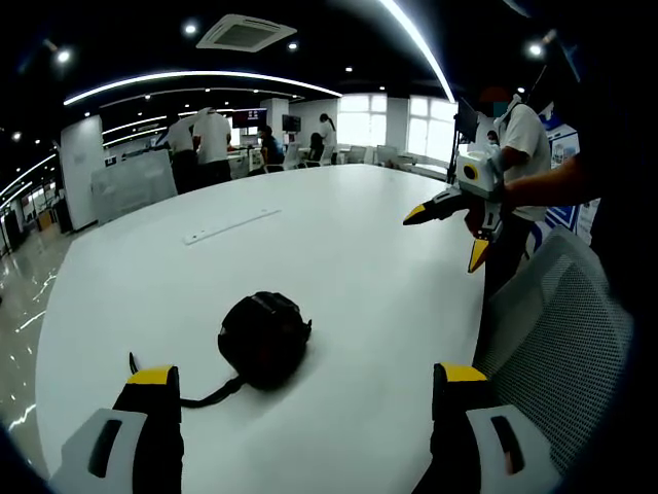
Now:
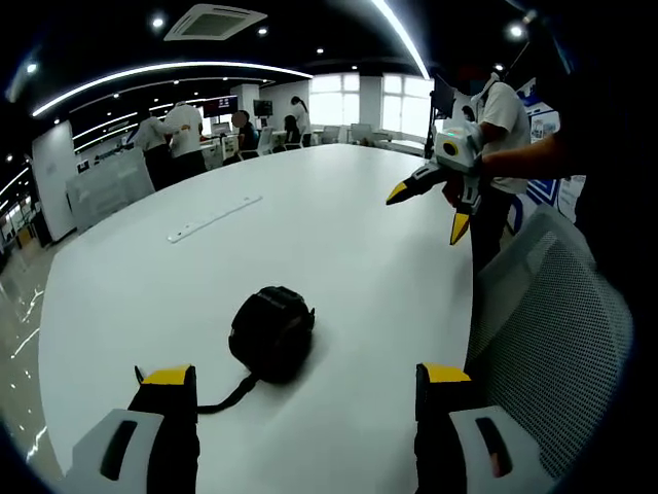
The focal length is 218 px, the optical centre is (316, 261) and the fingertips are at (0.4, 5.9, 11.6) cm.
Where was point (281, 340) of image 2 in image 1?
[272, 343]
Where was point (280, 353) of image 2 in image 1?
[267, 356]
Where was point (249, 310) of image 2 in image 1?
[241, 311]
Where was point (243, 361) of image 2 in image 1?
[230, 362]
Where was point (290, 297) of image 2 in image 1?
[284, 304]
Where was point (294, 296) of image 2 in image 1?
[288, 304]
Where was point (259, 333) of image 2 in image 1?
[249, 335]
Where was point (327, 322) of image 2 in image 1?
[325, 335]
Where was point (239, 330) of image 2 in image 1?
[229, 330]
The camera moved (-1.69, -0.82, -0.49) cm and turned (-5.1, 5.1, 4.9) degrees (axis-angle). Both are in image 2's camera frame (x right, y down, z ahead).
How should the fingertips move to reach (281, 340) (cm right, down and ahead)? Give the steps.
Same point in image 1: (272, 343)
Lens distortion: small
Corrected for the turn = (272, 343) rotated by (5.1, -5.1, -4.9) degrees = (259, 327)
Parallax in x = 259 − 281 = -22 px
Pixels from centre = 259 − 316 = -57 px
Depth = (focal length × move right − pixels from centre × move ahead) ÷ parallax = (218 × (-1.69) − (-57) × (-0.49)) ÷ (-22) = (-368.42 − 27.93) ÷ (-22) = -396.35 ÷ (-22) = 18.0 cm
Right of the camera ≈ -3.0 cm
Down from the camera ≈ 6.9 cm
Offset = (right, down, depth) − fingertips = (-3.0, 6.9, 18.0) − (0.4, 5.9, 11.6) = (-3.4, 1.0, 6.4) cm
Between the fingers? no
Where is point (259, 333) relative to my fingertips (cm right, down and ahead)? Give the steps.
Same point in image 1: (249, 335)
Lens distortion: small
Corrected for the turn = (249, 335) rotated by (5.1, -5.1, -4.9) degrees = (235, 322)
Parallax in x = 235 − 259 = -24 px
Pixels from centre = 235 − 316 = -81 px
Depth = (focal length × move right − pixels from centre × move ahead) ÷ parallax = (218 × (-1.69) − (-81) × (-0.49)) ÷ (-24) = (-368.42 − 39.69) ÷ (-24) = -408.11 ÷ (-24) = 17.0 cm
Right of the camera ≈ -4.8 cm
Down from the camera ≈ 6.0 cm
Offset = (right, down, depth) − fingertips = (-4.8, 6.0, 17.0) − (0.4, 5.9, 11.6) = (-5.2, 0.1, 5.4) cm
Between the fingers? no
